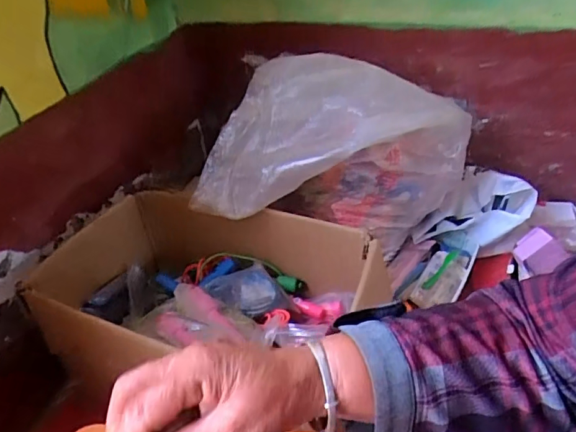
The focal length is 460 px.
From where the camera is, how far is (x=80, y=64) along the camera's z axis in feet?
3.38

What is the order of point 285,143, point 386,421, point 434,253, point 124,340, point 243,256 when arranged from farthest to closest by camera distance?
point 434,253 → point 243,256 → point 285,143 → point 124,340 → point 386,421

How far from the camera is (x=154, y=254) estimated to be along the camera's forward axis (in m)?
1.08

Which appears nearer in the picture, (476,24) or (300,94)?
(300,94)

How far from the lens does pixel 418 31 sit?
3.594ft

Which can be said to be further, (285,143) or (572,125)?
(572,125)

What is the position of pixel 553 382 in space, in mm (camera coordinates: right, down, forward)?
(188, 118, 314)

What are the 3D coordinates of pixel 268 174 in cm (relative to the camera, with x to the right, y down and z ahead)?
(-3.5, -7.5, 84.9)

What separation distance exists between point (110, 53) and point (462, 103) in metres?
0.86

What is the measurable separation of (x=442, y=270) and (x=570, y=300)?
739mm

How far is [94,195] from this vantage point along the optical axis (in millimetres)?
1142

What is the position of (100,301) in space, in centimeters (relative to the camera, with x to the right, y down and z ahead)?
(-35.2, 16.2, 90.4)

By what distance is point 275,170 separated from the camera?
844 mm

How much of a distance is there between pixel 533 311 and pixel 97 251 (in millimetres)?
879

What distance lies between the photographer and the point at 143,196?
39.53 inches

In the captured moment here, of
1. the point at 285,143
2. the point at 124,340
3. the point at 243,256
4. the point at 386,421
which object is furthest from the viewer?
the point at 243,256

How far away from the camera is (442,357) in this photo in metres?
0.31

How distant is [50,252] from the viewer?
0.95m

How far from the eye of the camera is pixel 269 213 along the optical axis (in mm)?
885

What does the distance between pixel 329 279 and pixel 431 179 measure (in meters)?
0.29

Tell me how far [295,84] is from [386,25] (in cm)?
32.4

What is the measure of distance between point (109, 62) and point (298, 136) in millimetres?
530

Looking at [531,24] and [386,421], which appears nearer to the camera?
[386,421]
